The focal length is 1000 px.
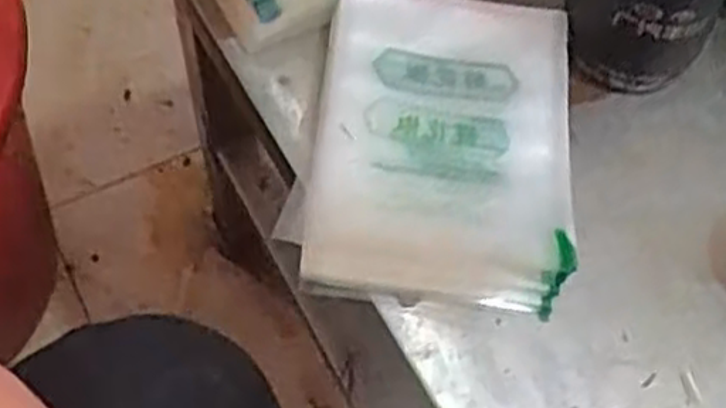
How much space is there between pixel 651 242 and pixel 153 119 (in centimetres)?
67.7

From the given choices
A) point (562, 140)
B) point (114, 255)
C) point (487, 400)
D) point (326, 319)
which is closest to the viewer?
point (487, 400)

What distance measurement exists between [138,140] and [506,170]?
647 mm

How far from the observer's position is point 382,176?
0.437m

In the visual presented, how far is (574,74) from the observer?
1.634 feet

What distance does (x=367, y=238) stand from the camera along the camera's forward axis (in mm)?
423

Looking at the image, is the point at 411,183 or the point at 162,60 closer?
the point at 411,183

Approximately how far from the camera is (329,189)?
16.76 inches

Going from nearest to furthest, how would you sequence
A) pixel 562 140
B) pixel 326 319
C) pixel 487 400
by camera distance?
pixel 487 400 < pixel 562 140 < pixel 326 319

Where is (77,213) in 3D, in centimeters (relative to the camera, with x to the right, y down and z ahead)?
(-29.6, 1.0, 102.5)

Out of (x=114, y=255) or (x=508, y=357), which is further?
(x=114, y=255)

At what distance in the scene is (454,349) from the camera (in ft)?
1.385

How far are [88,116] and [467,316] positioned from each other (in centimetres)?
68.3

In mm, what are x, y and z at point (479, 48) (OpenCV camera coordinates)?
(56, -74, 476)

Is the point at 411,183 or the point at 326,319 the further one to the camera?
the point at 326,319

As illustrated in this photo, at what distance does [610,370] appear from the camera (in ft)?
1.386

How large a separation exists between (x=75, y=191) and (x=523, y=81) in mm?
661

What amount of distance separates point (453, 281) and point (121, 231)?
60.8 cm

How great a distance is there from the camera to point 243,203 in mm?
791

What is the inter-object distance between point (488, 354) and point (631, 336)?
6.3 centimetres

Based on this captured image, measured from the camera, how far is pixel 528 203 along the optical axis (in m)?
0.435

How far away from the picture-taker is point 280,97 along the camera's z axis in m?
0.466

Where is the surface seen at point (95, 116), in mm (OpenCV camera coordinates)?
(-274, -89, 1014)
